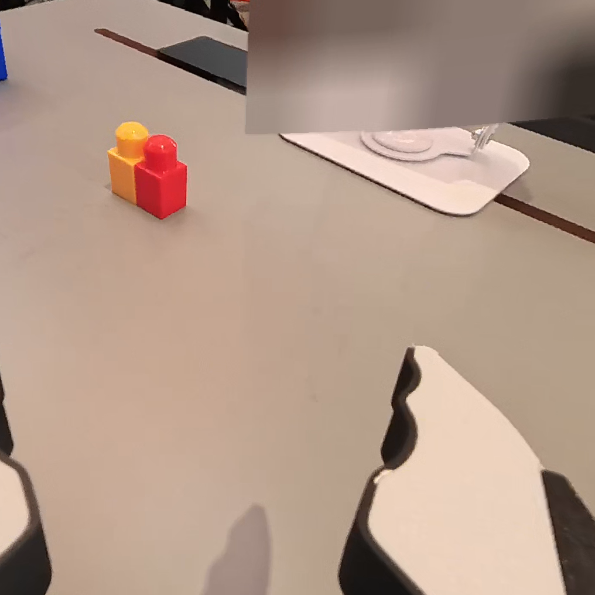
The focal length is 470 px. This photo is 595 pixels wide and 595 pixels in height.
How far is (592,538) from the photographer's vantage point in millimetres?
77

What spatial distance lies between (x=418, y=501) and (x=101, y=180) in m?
0.43

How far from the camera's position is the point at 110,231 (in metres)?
0.38

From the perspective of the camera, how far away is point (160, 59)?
67.8cm

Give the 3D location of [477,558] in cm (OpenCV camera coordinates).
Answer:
(2.5, 3.8, 7.0)

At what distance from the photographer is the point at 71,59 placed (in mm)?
624

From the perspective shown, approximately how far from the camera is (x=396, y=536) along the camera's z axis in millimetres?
70

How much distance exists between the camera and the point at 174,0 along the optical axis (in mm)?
2613

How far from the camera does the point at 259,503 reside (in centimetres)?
23.6

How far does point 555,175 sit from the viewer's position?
567 millimetres

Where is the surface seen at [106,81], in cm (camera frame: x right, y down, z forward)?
(-24.5, -26.2, 59.0)

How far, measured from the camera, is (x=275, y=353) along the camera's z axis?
315 millimetres

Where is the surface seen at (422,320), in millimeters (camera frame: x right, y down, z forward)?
(82, 21, 368)
